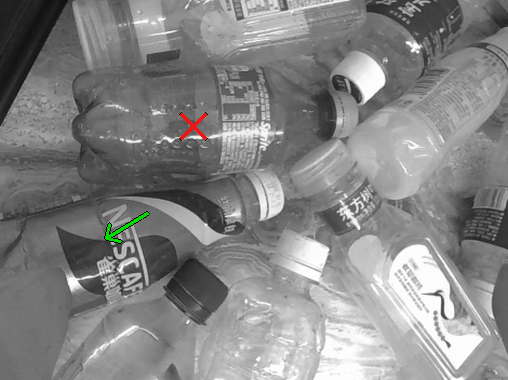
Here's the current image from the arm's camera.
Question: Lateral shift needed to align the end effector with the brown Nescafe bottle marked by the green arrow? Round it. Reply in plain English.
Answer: Probably 8cm left.

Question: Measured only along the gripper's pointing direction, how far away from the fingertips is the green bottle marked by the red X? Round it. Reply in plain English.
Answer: 13cm more.

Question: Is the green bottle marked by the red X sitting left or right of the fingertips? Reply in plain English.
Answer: Hmm, left.

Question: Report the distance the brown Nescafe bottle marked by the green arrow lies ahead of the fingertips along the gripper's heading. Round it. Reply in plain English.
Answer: The brown Nescafe bottle marked by the green arrow: 9cm.

